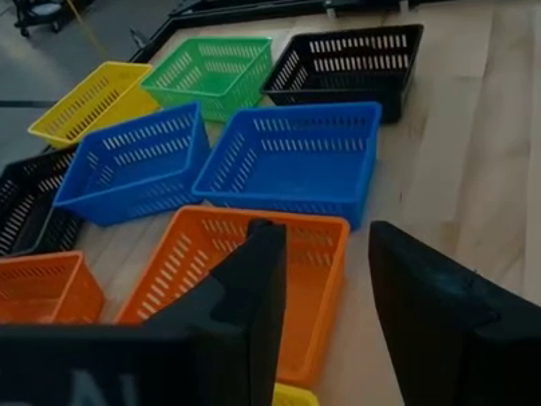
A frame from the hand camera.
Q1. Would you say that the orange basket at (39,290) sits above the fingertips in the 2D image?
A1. No.

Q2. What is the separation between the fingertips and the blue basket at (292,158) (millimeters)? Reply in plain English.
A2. The distance from the fingertips to the blue basket at (292,158) is 343mm.

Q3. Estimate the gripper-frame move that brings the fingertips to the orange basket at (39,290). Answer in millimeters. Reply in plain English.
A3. The fingertips will meet the orange basket at (39,290) after a gripper-frame move of 254mm left, 193mm down and 249mm forward.

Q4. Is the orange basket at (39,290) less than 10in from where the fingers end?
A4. no

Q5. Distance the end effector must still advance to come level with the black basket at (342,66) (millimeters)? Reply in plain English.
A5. The black basket at (342,66) lies ahead of the gripper tips, along the gripper axis, by 443mm.

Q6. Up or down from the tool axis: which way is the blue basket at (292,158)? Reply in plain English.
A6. To aim directly at the blue basket at (292,158), the end effector must shift, in its own frame, down.

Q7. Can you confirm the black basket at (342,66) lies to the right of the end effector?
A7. yes

